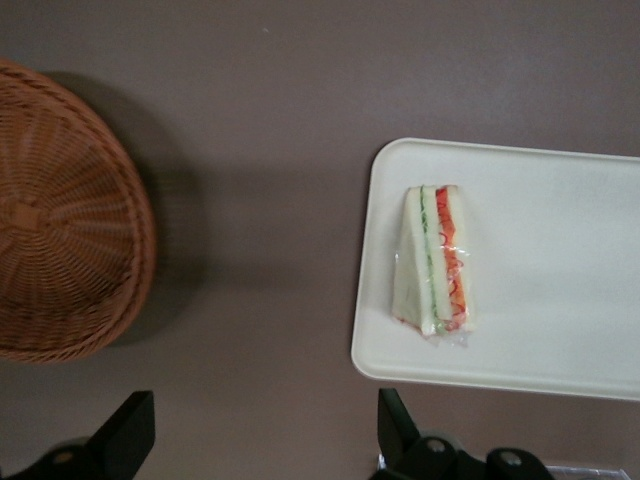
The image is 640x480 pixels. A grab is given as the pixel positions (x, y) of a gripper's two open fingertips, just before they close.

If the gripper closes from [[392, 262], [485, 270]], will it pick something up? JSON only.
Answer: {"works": true}

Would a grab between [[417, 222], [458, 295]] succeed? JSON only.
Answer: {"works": false, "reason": "finger_hits_object"}

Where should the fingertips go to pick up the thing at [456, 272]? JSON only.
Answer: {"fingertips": [[393, 274], [486, 283]]}

